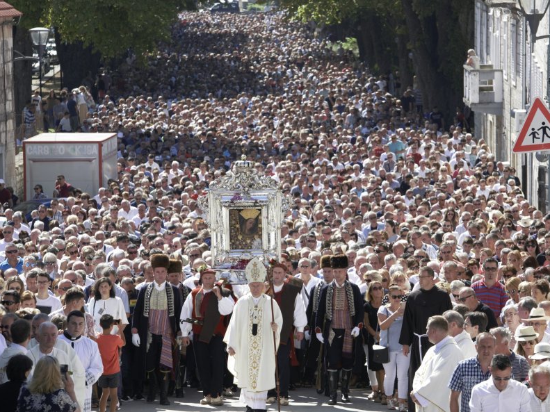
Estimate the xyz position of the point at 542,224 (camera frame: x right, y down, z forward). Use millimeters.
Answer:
(3819, 269, 19926)

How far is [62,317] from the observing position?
12.4 m

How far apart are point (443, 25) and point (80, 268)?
3095cm

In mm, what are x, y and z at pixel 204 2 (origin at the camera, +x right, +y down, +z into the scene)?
(-3055, -8862, 60711)

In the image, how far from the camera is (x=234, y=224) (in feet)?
59.4

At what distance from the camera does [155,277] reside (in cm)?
1524

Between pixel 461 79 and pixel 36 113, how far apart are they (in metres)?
13.8

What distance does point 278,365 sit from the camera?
48.3ft

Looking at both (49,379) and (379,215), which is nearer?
(49,379)

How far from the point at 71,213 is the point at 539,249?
927 centimetres

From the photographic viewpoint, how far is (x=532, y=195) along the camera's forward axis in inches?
1113

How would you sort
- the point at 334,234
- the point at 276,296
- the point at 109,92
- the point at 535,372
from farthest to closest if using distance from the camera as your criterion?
the point at 109,92 > the point at 334,234 > the point at 276,296 > the point at 535,372

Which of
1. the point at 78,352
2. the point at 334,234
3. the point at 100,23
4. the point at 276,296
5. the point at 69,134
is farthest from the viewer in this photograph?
the point at 100,23

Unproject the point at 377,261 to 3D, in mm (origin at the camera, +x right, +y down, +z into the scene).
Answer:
(1210, 659, 16507)

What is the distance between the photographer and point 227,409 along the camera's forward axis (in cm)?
1474

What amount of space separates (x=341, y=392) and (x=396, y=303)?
1670 millimetres

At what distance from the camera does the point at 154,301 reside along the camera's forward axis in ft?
49.8

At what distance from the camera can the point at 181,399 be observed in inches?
607

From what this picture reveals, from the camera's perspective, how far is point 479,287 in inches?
571

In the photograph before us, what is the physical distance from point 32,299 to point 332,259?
328cm

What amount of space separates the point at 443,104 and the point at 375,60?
15.2m

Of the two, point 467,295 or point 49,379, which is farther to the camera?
point 467,295

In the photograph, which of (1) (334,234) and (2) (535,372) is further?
(1) (334,234)
